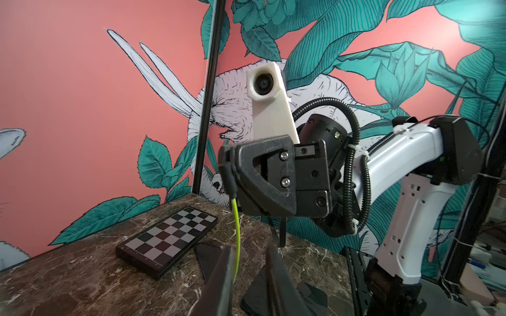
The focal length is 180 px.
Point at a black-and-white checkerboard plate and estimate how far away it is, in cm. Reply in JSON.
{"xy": [153, 250], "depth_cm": 46.1}
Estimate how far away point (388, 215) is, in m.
0.637
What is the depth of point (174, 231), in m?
0.551
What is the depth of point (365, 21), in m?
0.593
